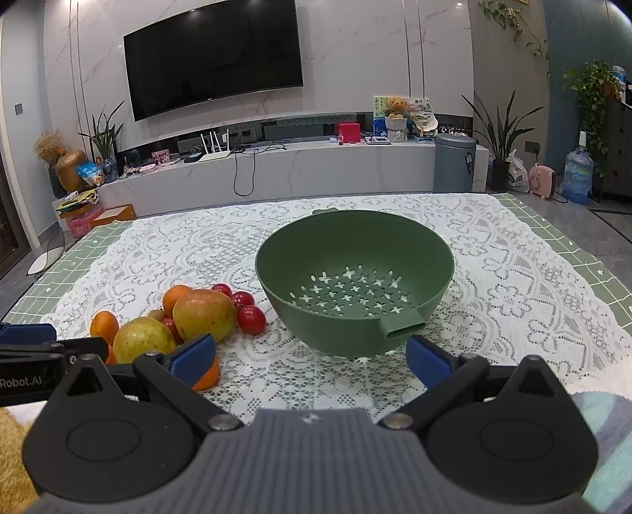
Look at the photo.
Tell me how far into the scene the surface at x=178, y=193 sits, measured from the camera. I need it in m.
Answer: approximately 1.829 meters
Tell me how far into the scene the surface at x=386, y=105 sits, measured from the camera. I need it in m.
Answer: approximately 1.708 meters
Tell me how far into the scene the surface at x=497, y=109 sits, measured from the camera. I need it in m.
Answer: approximately 1.604 meters
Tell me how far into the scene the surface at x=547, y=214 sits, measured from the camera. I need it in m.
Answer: approximately 1.448 meters
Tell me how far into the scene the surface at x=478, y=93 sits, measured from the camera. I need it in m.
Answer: approximately 1.596 meters
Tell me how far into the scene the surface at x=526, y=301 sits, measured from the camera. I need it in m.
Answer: approximately 0.315 meters
